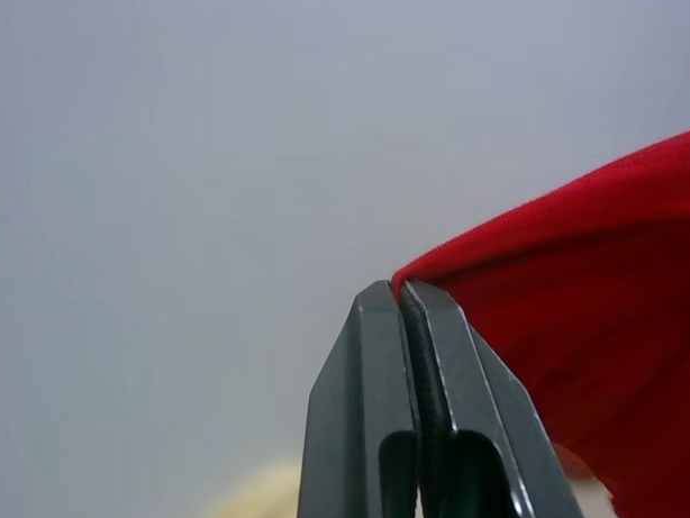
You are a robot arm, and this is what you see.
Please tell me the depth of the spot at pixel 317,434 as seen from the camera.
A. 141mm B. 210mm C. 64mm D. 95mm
C
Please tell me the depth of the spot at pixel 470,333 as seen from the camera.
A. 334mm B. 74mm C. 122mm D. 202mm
B
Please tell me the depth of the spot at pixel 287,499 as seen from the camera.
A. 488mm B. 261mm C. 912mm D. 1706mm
A
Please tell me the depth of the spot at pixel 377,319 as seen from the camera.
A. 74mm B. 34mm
A
